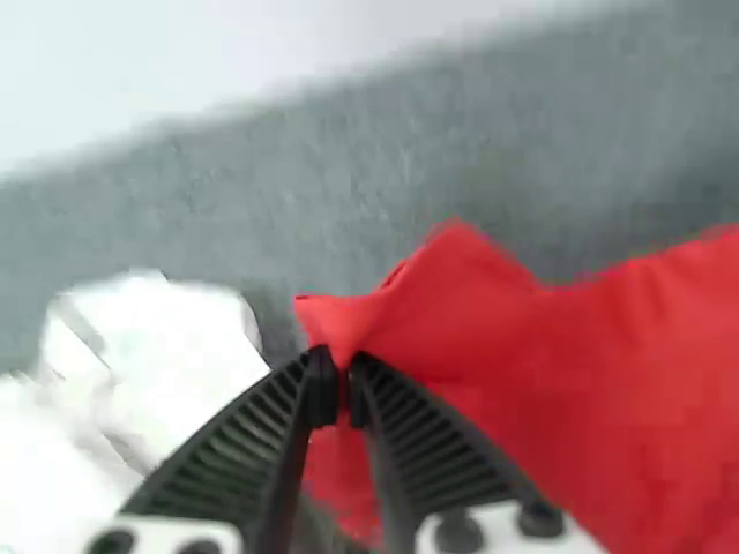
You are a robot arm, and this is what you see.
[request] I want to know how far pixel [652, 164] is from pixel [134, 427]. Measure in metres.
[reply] 0.358
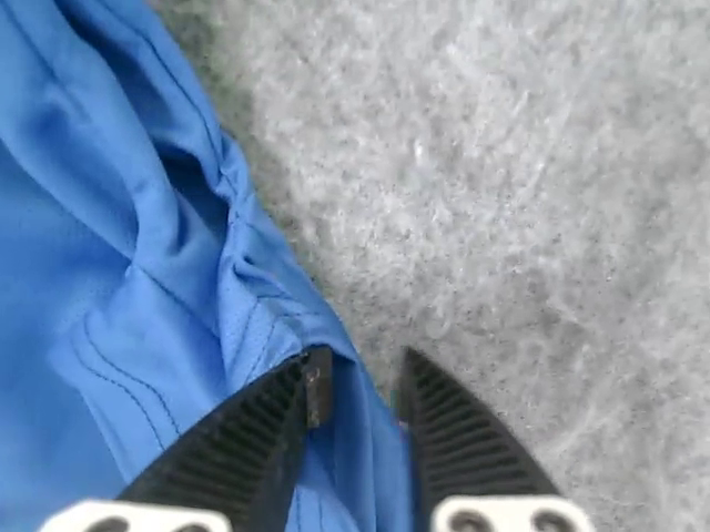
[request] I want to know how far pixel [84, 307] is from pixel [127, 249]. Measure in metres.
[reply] 0.020
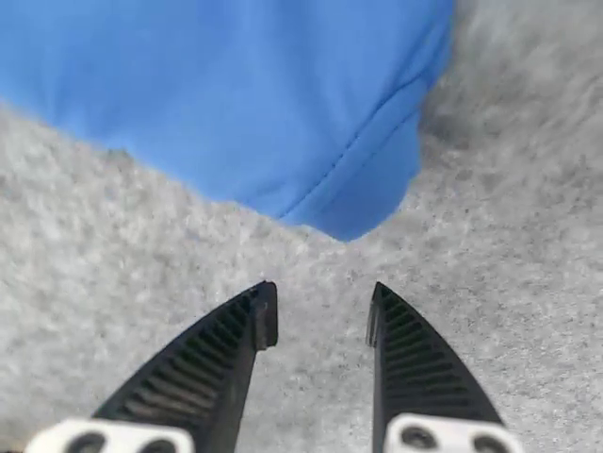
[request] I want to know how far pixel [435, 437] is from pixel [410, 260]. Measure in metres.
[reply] 0.107
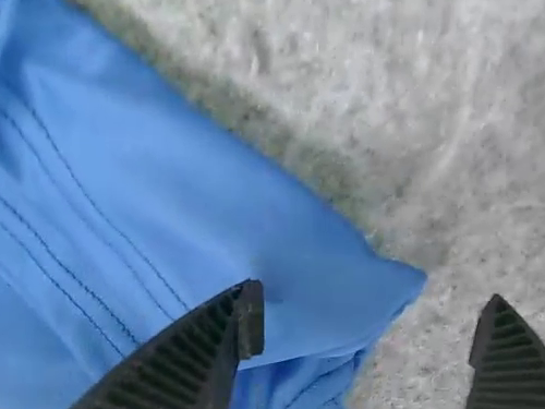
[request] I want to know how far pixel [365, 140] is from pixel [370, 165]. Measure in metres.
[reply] 0.008
